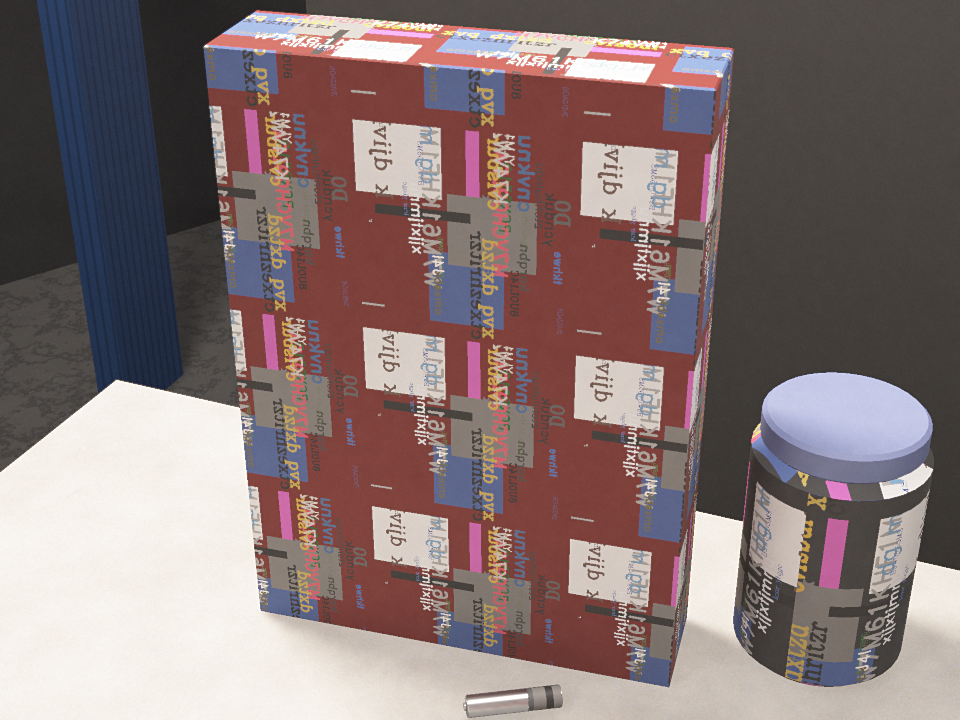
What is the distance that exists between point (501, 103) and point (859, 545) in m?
0.249

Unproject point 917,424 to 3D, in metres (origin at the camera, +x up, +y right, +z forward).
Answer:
(-0.028, 0.192, 0.635)

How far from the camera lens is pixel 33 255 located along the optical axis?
2.769 metres

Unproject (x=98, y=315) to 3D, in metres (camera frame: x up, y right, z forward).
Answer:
(0.069, -0.590, 2.236)

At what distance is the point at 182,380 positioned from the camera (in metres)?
2.433

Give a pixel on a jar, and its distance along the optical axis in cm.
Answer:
(832,527), 62.8 cm

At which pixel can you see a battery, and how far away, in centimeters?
(513, 701), 65.8 centimeters

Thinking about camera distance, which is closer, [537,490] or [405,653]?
[537,490]

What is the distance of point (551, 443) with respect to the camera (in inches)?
24.82

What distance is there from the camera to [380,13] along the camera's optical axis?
1072mm

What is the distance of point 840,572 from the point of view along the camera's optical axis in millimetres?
638

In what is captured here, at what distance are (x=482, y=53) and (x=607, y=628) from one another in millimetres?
271

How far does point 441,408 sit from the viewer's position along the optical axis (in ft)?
2.092

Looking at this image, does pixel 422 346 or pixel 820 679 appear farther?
pixel 820 679

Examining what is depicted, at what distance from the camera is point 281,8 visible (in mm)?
2911

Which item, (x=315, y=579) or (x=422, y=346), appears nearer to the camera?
(x=422, y=346)

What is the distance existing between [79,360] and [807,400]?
6.637 ft

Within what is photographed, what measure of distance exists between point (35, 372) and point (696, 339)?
2.053 m

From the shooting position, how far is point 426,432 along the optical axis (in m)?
0.646
